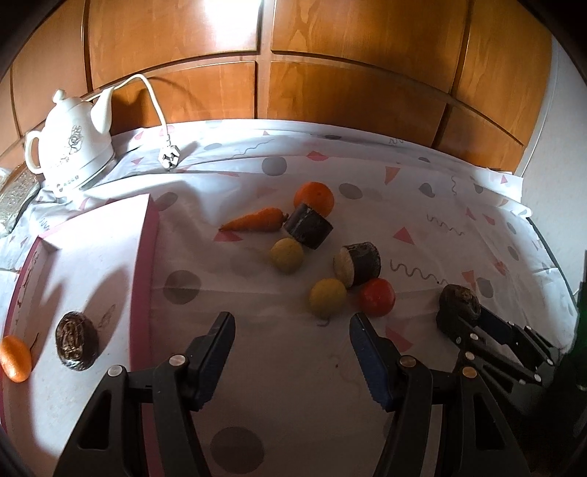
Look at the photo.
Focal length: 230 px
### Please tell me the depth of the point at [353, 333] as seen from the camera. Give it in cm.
approximately 10.6 cm

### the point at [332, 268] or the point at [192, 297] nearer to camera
the point at [192, 297]

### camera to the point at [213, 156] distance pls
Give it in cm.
approximately 29.6 cm

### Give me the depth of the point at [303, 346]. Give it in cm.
approximately 13.9 cm

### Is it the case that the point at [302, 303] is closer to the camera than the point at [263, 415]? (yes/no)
no

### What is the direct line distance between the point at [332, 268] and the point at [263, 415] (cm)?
approximately 12.5 cm

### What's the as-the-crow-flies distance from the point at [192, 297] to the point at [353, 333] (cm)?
approximately 11.3 cm

